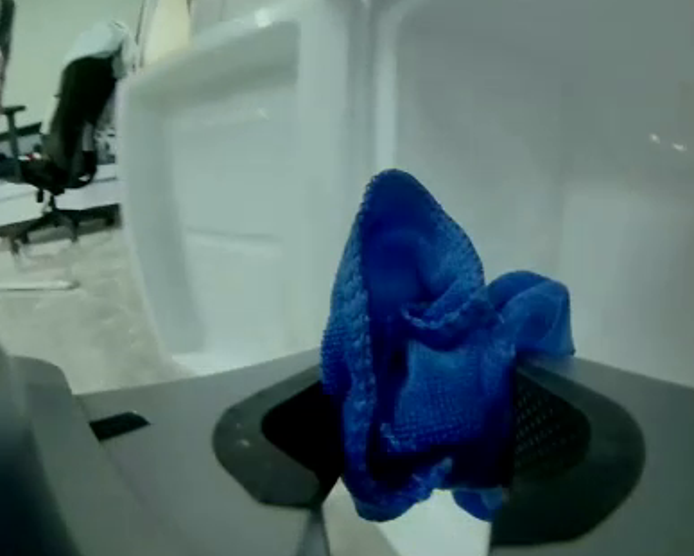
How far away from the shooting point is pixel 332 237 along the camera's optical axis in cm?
16.3

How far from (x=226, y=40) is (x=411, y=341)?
23.2 cm

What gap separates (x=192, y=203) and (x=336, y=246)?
0.689ft

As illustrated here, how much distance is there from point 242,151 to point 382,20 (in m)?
0.171

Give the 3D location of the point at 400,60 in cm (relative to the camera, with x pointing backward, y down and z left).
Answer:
(-10.6, -10.8, -2.2)

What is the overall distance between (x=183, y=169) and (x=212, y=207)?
5.7cm

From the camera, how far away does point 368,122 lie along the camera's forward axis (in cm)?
13.2

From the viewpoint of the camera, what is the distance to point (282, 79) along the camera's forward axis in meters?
0.173

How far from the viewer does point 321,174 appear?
0.498ft

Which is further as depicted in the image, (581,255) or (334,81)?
(581,255)

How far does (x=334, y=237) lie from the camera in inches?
6.42

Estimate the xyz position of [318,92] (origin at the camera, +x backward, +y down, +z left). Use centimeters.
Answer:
(-13.4, -10.3, 2.1)

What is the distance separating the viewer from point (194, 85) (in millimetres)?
207

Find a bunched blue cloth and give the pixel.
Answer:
(413, 327)

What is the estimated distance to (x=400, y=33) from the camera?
9.9cm

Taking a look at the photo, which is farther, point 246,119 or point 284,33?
point 246,119

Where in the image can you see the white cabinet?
(666,140)

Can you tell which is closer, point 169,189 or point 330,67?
point 330,67

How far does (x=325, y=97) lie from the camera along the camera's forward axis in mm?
133
